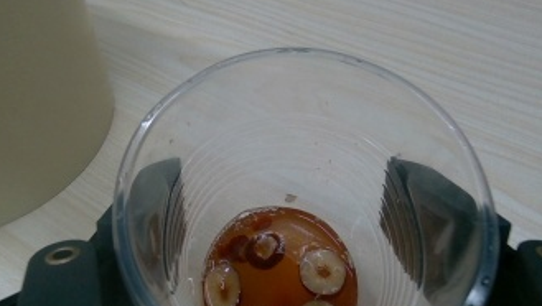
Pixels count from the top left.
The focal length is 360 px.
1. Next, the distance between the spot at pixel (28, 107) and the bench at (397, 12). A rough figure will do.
24cm
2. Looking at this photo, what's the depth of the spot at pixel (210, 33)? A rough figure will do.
25cm
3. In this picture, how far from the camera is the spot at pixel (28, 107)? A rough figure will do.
14cm
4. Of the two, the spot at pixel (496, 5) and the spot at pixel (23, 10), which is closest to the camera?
the spot at pixel (23, 10)
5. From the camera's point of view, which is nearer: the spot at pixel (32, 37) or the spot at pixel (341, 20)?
the spot at pixel (32, 37)
